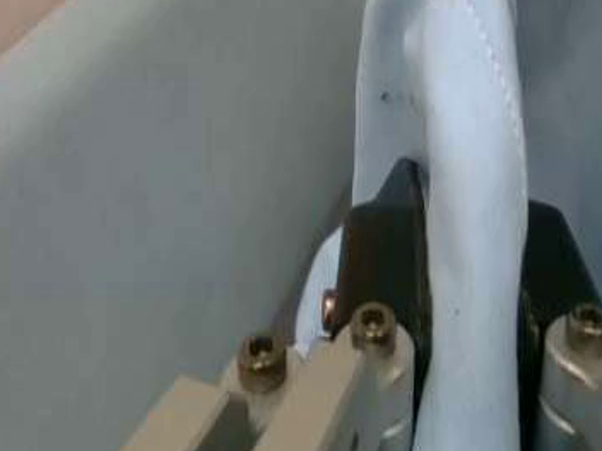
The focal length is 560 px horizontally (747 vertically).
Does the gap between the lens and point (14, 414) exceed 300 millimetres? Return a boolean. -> true
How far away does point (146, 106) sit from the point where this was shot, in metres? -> Point (146, 106) sits about 0.638 metres away.
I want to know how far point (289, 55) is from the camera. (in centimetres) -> Roughly 78.5 centimetres.
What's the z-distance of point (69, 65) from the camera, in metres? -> 0.594 metres or so.
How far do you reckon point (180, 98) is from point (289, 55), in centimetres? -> ~18.3 centimetres
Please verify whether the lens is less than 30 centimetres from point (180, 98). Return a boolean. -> false
